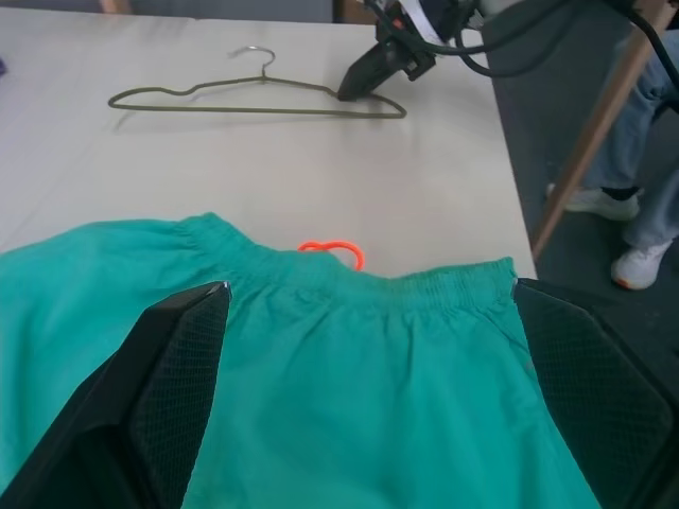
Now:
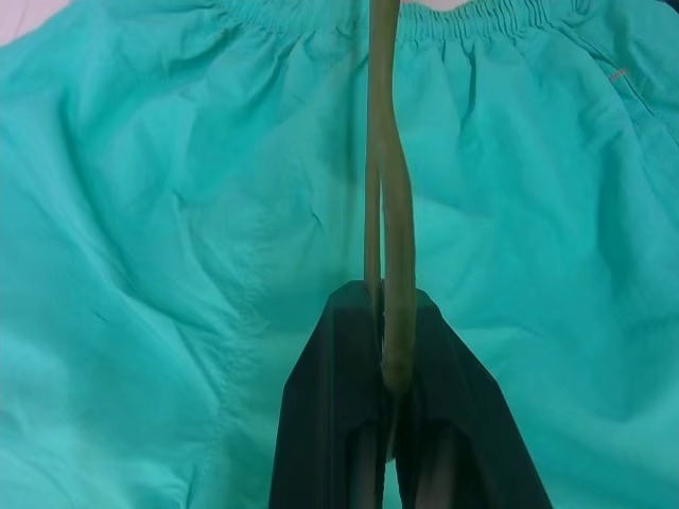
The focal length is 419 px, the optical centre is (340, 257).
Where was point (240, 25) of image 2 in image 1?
[215, 266]
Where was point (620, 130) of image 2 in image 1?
[535, 423]
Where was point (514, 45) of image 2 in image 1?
[447, 323]
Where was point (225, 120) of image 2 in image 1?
hidden
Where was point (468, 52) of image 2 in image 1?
[407, 324]
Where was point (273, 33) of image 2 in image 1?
[242, 278]
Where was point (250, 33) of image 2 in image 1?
[223, 274]
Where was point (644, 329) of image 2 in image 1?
out of view
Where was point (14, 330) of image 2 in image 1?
out of view
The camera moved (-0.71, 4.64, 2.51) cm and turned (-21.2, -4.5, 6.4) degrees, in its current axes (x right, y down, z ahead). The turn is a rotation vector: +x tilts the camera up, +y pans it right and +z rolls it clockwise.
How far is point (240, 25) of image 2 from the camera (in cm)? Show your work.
In image 1: (215, 266)
Lens distortion: small
With the camera's turn undone = (215, 266) rotated by (21.2, 4.5, -6.4) degrees = (237, 120)
Parallax in y = 120 − 25 = 95 px
Pixels from centre = 120 − 257 = -137 px
Depth = (focal length × move down − pixels from centre × move ahead) ÷ parallax = (419 × 4.64 − (-137) × 2.51) ÷ 95 = (1944.16 − (-343.87)) ÷ 95 = 2288.03 ÷ 95 = 24.1 cm
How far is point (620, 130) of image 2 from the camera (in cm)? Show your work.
In image 1: (535, 423)
Lens distortion: small
With the camera's turn undone = (535, 423) rotated by (21.2, 4.5, -6.4) degrees = (571, 240)
Parallax in y = 240 − 130 = 110 px
Pixels from centre = 240 − 257 = -17 px
Depth = (focal length × move down − pixels from centre × move ahead) ÷ parallax = (419 × 4.64 − (-17) × 2.51) ÷ 110 = (1944.16 − (-42.67)) ÷ 110 = 1986.83 ÷ 110 = 18.1 cm
